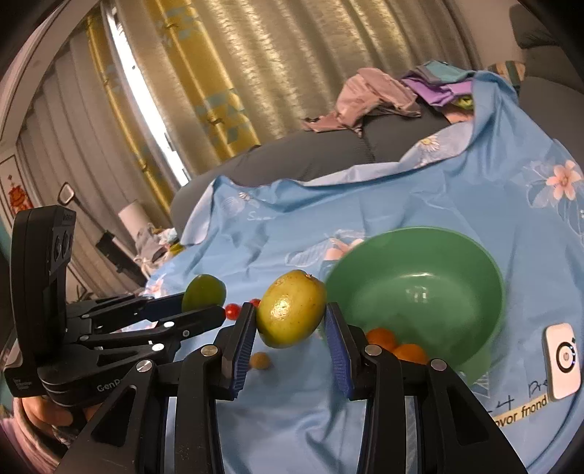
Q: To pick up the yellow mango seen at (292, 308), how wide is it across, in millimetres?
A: 32 millimetres.
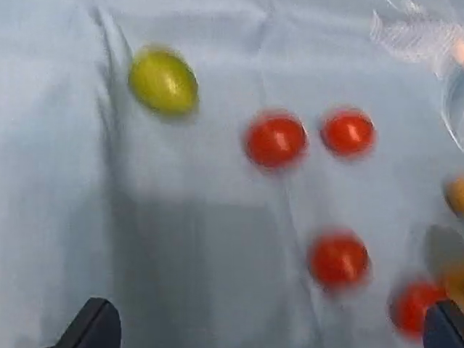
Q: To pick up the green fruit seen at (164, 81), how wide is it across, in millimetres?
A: 38 millimetres.
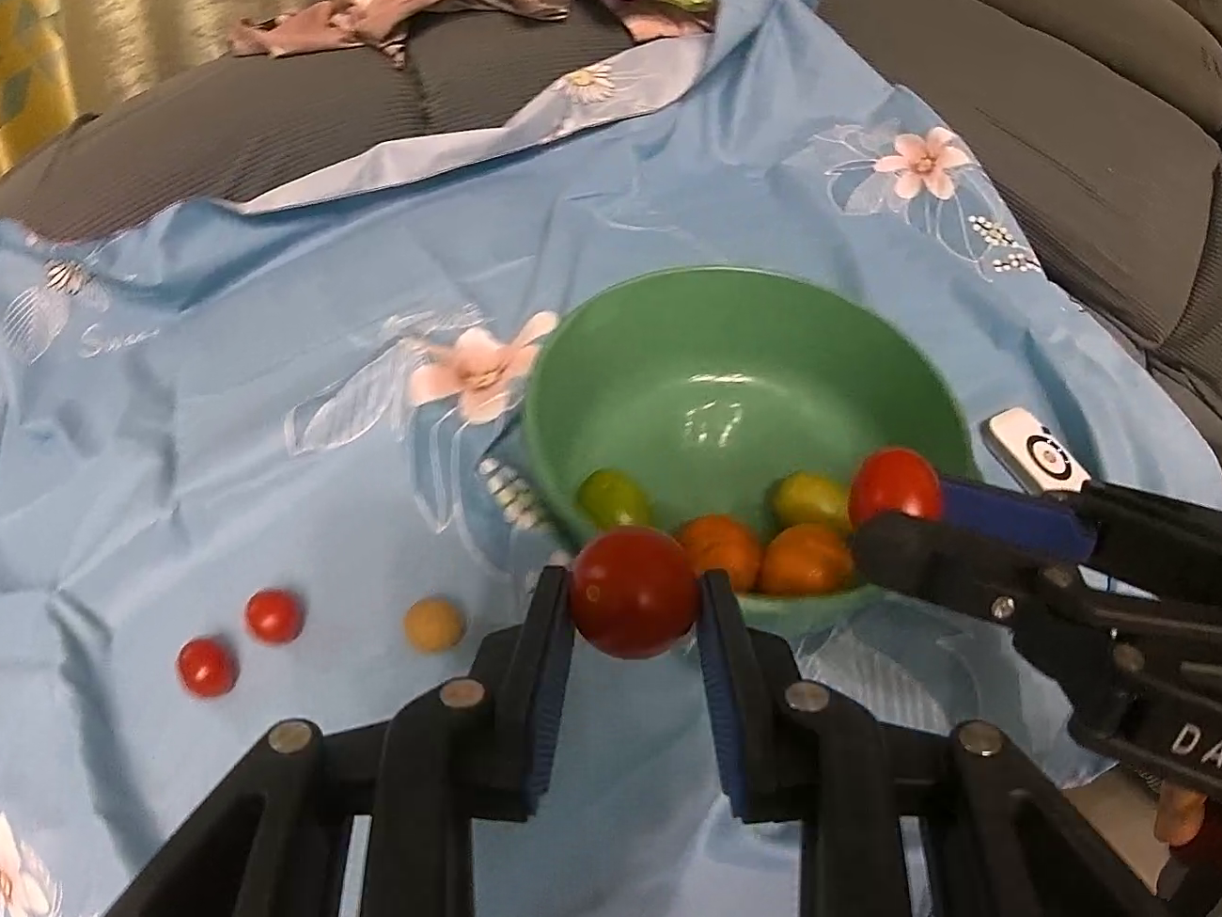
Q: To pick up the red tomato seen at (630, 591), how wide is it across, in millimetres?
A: 26 millimetres.
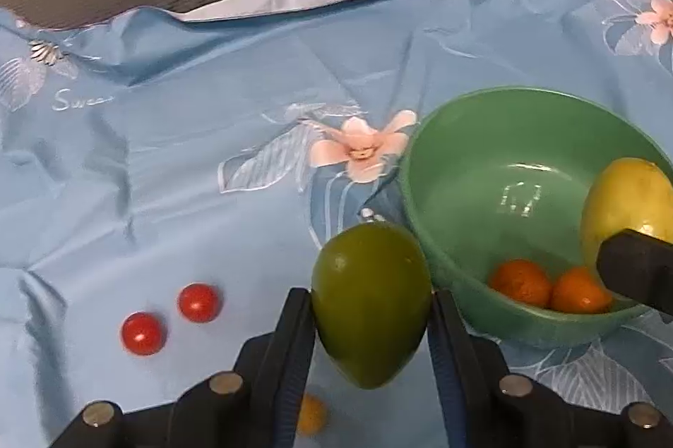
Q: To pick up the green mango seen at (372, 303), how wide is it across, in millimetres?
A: 32 millimetres.
